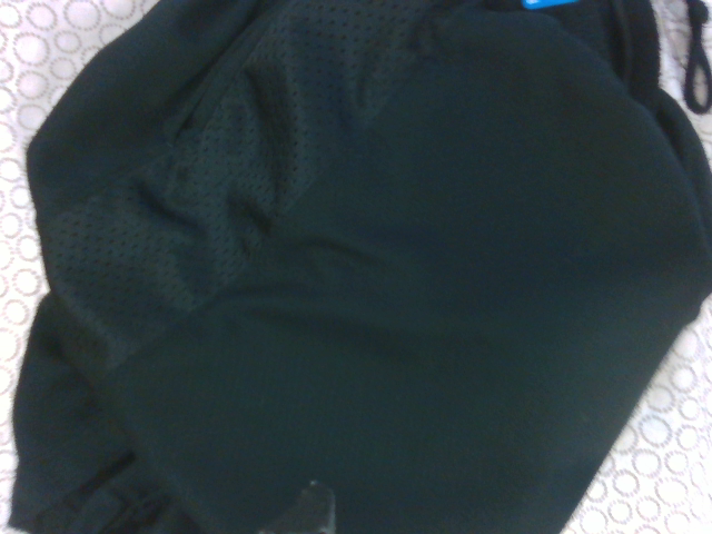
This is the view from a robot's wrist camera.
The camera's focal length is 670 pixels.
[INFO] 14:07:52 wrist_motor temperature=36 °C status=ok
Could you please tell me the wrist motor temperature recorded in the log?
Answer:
36 °C
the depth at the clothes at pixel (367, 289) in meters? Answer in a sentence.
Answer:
Its depth is about 0.360 m.
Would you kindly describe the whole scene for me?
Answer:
A dark piece of clothing lies spread over a pale, patterned surface and fills most of the view. Part of the fabric on the left is a perforated mesh, while the rest looks smooth with a few soft wrinkles. A dark cord loop is visible in the upper right corner.
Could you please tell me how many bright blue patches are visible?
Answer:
One
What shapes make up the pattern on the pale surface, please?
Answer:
Small circles or rings
